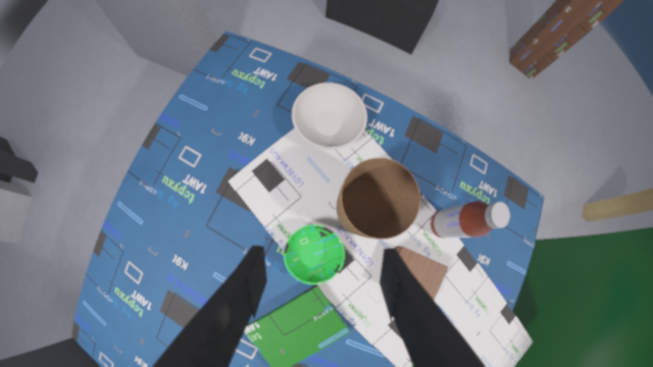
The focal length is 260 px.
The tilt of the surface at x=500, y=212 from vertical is 90°.
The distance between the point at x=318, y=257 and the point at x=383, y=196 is 5 in.
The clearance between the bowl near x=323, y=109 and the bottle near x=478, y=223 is 7 in.
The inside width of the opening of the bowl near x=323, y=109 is 4 in.
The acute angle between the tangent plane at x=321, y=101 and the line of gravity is 51°.
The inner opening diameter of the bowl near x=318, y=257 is 3 in.
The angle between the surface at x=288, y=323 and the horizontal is 0°.
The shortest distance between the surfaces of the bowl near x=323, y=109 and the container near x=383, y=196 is 2 in.
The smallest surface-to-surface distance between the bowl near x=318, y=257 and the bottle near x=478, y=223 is 6 in.
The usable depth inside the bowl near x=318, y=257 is 1 in.
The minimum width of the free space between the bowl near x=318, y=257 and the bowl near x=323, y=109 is 4 in.
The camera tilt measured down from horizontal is 78°.
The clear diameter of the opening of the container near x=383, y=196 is 4 in.
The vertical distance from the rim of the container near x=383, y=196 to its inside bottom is 4 in.
